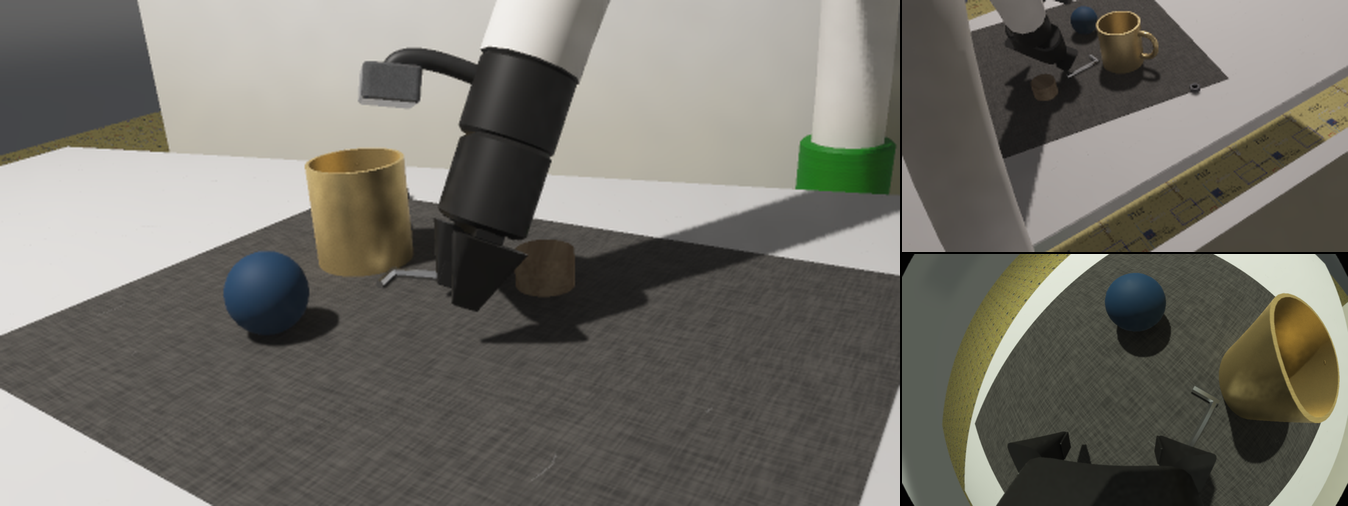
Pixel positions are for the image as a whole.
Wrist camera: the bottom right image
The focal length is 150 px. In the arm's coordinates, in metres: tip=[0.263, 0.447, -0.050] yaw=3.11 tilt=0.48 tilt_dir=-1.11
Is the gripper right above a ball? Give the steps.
Ball: at (1134, 302)
Going straight down, the gripper lands at: (1117, 439)
Gap right in the image ≈ 0.026 m
Gap up in the image ≈ 0.108 m
Image right, in the arm's axes = (cos(yaw), sin(yaw)) = (cos(3.11), sin(3.11)) = (-1.000, 0.032)
Image up, in the arm's axes = (-sin(yaw), cos(yaw)) = (-0.032, -1.000)
Move = gap right × image right + gap up × image up = 0.026 × (-1.000, 0.032) + 0.108 × (-0.032, -1.000) = (-0.029, -0.107) m
New position = tip + move = (0.263, 0.447) + (-0.029, -0.107) = (0.234, 0.340) m
Distance to move = √((-0.029)² + (-0.107)²) = 0.111 m
Lined up (within 0.02 m)? 0.111 ≥ 0.02, so no
